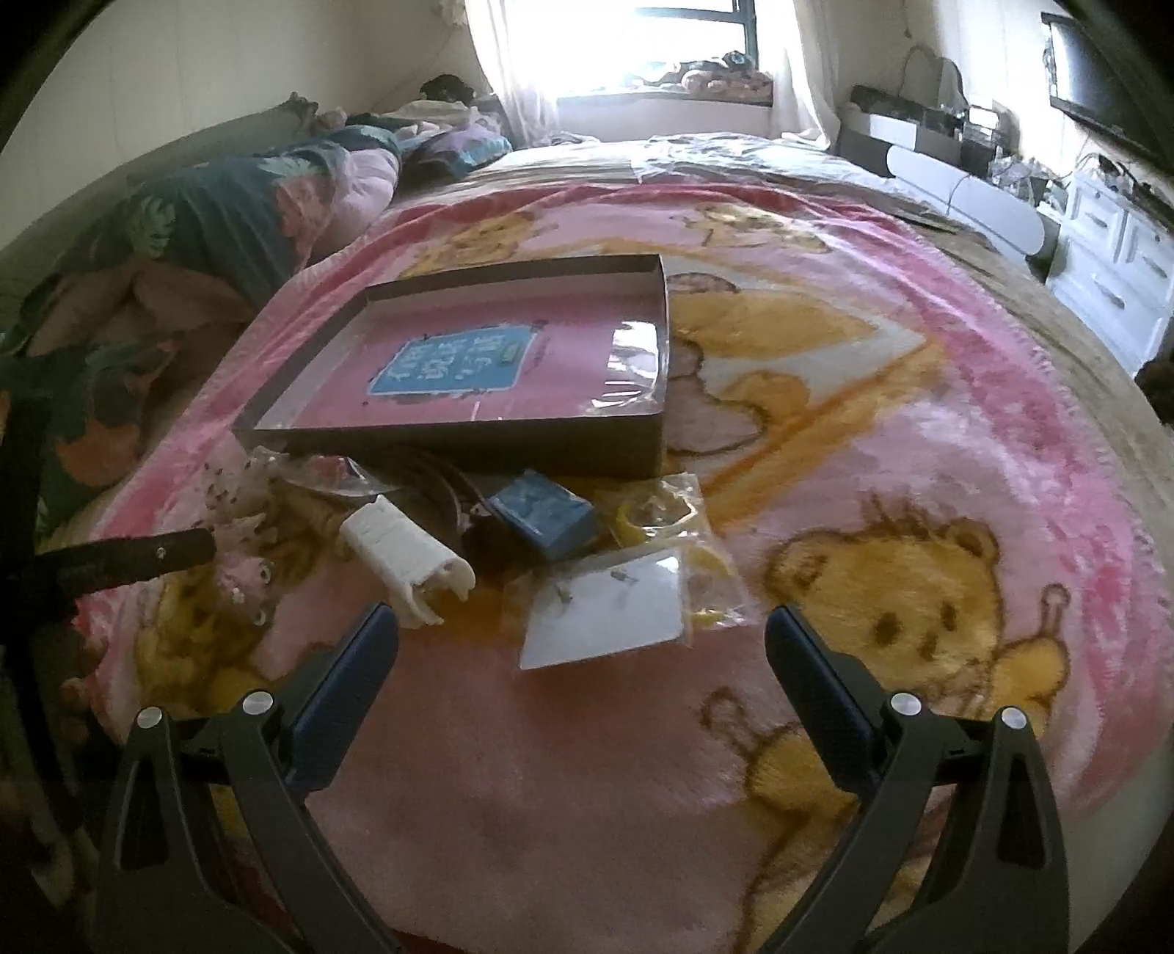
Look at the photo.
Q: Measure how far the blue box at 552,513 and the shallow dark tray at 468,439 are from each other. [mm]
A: 67
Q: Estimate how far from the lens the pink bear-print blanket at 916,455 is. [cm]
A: 21
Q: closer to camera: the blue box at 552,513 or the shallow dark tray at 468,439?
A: blue box
